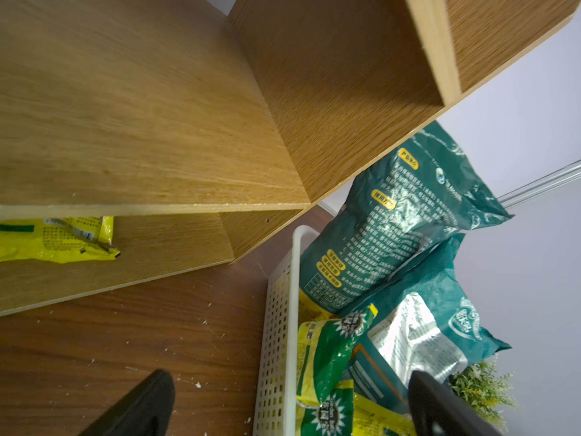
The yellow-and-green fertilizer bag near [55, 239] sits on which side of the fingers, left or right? Left, judging by the image.
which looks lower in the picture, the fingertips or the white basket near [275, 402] In the picture, the white basket near [275, 402] appears lower than the fingertips.
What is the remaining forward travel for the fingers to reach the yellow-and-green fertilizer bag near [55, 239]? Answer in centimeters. Roughly 11.9 cm.
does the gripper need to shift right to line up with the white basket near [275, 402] no
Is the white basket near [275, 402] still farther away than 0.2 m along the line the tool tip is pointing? no
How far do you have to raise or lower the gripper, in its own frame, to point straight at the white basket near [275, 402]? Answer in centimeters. Move the gripper 19.2 cm down.
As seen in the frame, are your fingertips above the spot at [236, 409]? Yes.
